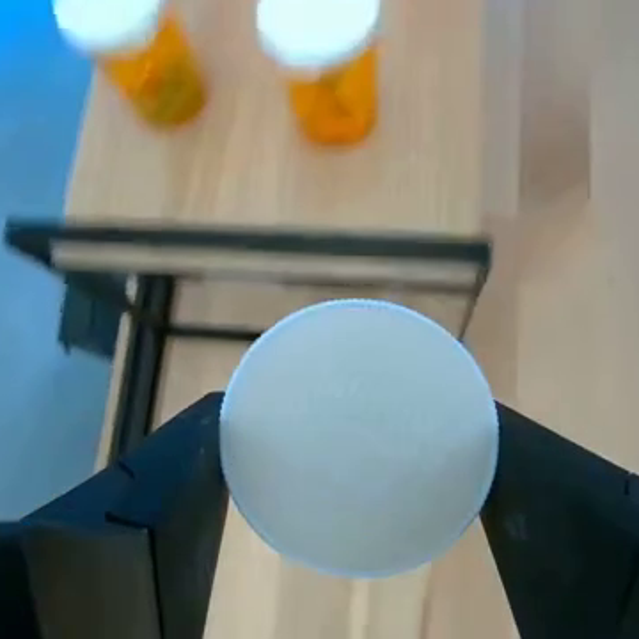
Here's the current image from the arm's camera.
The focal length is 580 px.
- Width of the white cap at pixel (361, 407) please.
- Something like 43 mm.
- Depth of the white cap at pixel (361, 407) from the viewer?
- Roughly 93 mm.
